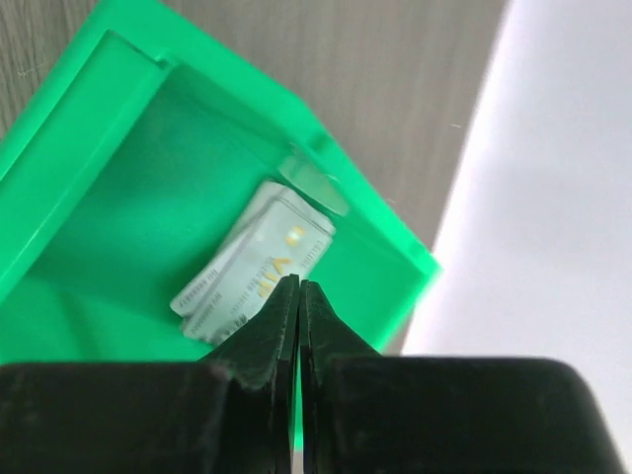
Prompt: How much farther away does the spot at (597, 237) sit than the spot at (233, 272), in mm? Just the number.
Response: 85

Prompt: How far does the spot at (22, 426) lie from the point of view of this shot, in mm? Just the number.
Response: 31

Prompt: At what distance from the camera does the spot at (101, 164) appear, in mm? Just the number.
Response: 127

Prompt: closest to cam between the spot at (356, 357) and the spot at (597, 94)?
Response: spot at (356, 357)

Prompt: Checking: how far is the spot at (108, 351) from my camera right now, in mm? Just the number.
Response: 168

